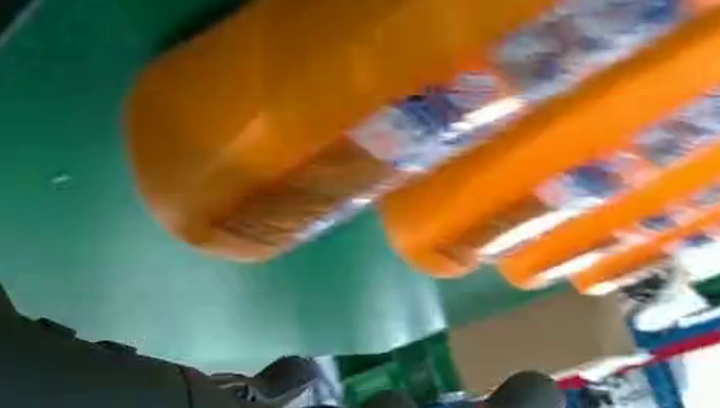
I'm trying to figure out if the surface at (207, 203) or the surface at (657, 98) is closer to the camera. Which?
The surface at (207, 203)
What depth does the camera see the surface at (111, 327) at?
Roughly 54.3 cm
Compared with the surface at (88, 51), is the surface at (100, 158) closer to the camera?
No
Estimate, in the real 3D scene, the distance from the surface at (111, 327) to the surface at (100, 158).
Roughly 27.7 cm
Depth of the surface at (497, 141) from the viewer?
Roughly 30.1 cm
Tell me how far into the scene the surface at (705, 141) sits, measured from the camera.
Roughly 29.4 cm
